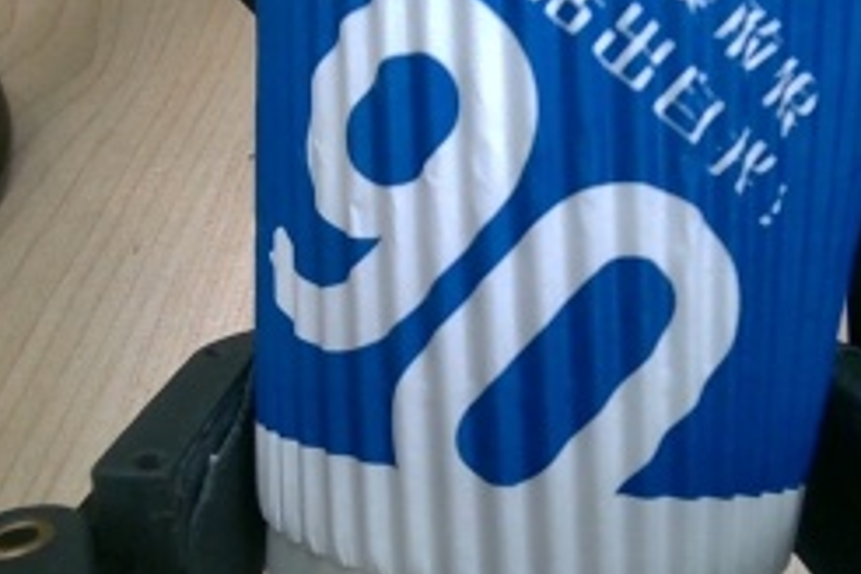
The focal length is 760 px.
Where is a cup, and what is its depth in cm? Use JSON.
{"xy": [572, 103], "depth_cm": 5.6}
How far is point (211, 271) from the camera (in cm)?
19.0
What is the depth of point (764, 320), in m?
0.06
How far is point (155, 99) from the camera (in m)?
0.21
